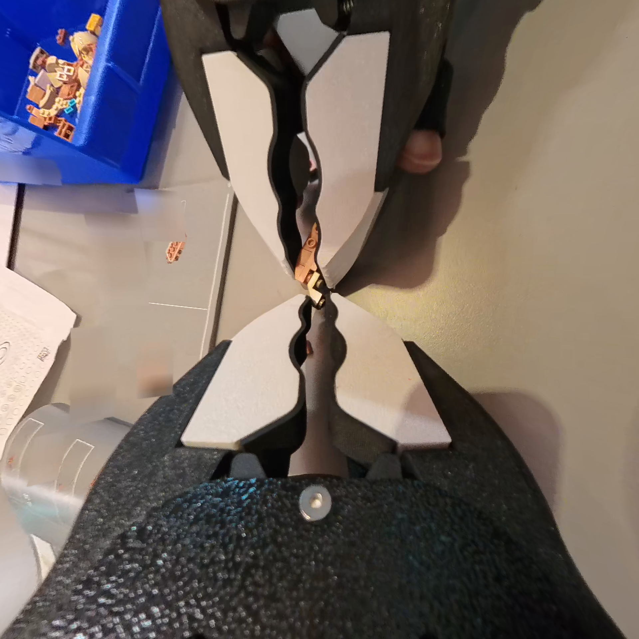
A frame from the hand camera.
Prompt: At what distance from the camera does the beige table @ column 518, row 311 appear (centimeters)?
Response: about 12.0 cm

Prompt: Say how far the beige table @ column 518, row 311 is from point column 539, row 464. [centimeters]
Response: about 6.4 cm

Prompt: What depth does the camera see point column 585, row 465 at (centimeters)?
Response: about 10.6 cm

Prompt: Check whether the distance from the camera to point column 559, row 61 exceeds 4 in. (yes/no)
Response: yes

